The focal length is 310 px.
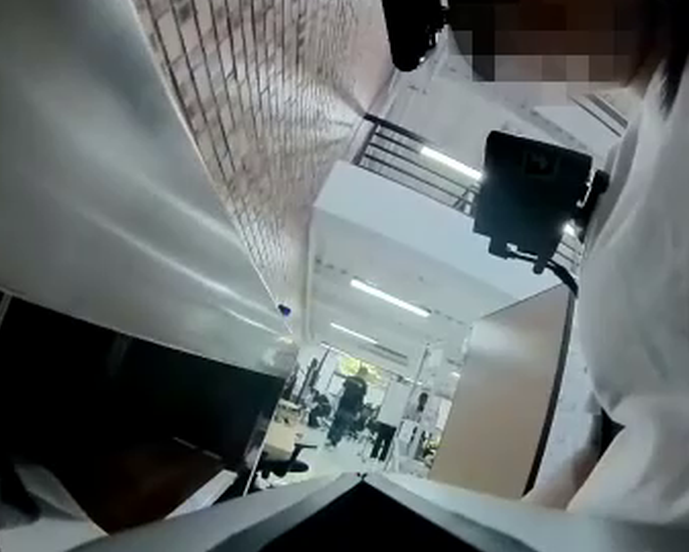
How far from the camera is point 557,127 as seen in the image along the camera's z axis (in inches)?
154.70

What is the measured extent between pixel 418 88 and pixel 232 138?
3.959 metres

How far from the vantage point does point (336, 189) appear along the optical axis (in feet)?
9.132

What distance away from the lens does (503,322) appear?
162.5 cm

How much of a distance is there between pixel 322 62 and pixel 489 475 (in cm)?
194.2

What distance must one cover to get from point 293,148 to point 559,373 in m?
1.562

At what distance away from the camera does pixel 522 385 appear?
3.874ft

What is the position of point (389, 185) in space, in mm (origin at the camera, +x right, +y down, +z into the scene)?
(413, -854, 2849)

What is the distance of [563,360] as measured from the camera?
103.5 centimetres

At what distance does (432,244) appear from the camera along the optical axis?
2787mm

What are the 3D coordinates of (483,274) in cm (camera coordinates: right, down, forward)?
(131.4, -3.2, 278.1)

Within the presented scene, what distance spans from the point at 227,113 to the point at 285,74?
35.2cm

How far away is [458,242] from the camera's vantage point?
2.818 m

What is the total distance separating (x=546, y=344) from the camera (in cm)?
116.4

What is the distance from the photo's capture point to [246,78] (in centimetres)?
84.0

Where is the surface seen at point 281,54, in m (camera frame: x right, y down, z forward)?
(-0.211, -0.749, 0.938)
